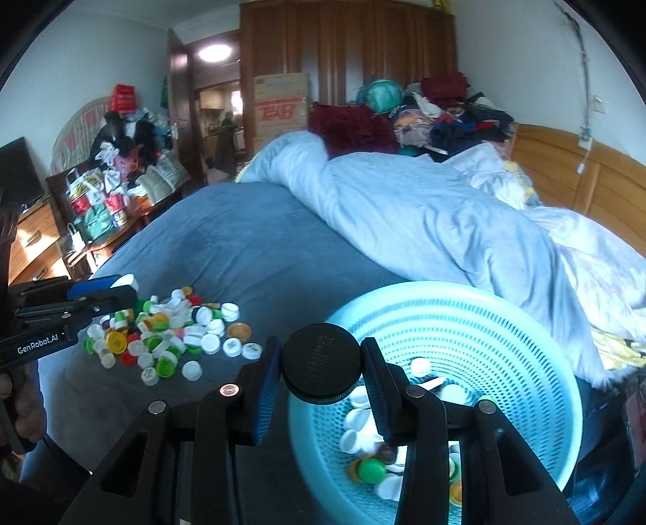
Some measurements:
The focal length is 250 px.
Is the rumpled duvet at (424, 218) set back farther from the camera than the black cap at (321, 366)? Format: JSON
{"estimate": true}
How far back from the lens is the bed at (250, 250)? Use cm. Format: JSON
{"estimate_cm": 63.4}
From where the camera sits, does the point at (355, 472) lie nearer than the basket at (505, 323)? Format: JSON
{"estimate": true}
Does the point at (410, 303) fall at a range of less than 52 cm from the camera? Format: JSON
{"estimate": true}
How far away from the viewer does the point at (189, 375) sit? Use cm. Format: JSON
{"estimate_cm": 30.6}
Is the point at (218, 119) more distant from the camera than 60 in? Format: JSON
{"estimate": true}
